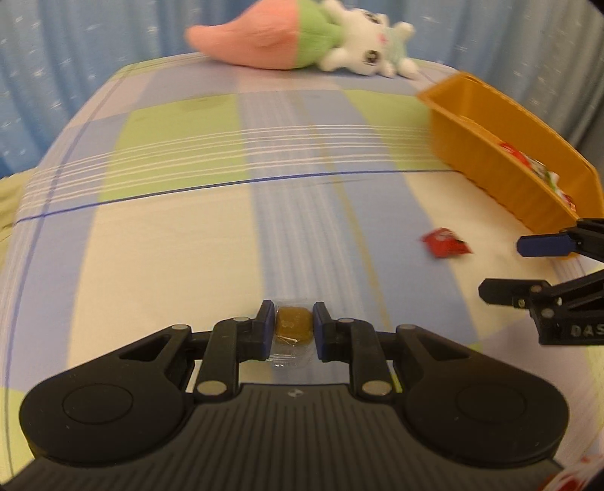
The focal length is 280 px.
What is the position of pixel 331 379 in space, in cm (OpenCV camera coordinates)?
(2.1, 8.2, 15.1)

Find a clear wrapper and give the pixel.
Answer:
[293,325]

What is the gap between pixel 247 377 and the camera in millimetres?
148

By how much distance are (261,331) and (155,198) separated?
0.581ft

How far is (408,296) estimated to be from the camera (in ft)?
0.610

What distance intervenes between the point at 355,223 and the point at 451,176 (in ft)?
0.462

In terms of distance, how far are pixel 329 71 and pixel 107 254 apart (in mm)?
410

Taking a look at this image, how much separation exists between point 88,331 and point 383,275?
0.218m

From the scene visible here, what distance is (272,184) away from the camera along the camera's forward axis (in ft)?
0.786

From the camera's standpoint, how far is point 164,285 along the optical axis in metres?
0.180

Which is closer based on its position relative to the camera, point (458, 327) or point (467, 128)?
point (458, 327)

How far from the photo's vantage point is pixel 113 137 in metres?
0.276

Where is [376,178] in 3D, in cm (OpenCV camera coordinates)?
(7.6, -5.7, 25.2)

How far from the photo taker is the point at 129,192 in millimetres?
227

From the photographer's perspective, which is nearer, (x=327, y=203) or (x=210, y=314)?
(x=210, y=314)

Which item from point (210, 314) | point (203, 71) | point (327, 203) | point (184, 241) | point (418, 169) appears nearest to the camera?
point (210, 314)

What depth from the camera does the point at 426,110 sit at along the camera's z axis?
1.152 ft

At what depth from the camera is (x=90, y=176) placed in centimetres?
23.7
